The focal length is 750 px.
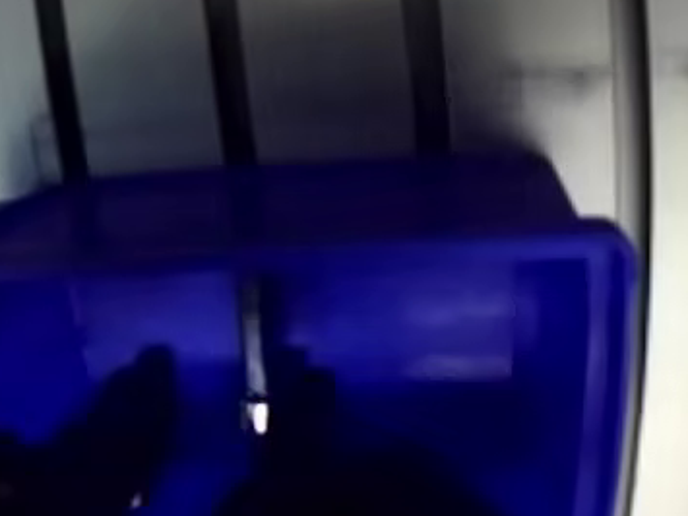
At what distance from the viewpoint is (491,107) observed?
175mm

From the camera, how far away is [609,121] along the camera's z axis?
0.17 meters

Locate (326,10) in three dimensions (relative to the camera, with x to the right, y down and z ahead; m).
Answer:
(-0.004, -0.060, 0.175)

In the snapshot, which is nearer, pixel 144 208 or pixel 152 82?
pixel 144 208

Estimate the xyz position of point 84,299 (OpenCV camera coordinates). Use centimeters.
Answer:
(-7.6, 1.2, 20.9)

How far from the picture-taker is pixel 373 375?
20.1 centimetres

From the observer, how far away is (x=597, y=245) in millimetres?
109

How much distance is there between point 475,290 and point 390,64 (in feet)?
0.20

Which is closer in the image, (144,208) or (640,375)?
(144,208)

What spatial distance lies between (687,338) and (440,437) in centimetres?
7.3

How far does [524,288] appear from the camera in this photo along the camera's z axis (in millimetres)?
186

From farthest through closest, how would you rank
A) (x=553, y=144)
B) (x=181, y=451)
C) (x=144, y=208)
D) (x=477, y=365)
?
(x=181, y=451) > (x=477, y=365) > (x=553, y=144) > (x=144, y=208)

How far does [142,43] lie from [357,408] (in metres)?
0.12

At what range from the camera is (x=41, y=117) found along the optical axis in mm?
196

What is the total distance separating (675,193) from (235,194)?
0.353 feet

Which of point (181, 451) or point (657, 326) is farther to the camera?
point (181, 451)

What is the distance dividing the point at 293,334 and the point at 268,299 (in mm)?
12

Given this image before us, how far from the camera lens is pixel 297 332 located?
201 mm

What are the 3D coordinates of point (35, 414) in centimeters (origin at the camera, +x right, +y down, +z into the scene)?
(-9.1, 4.5, 20.2)

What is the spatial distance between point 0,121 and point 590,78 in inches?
6.36

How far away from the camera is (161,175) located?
191 mm

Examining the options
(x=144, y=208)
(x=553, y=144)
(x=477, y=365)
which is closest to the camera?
(x=144, y=208)

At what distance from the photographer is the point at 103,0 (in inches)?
7.19
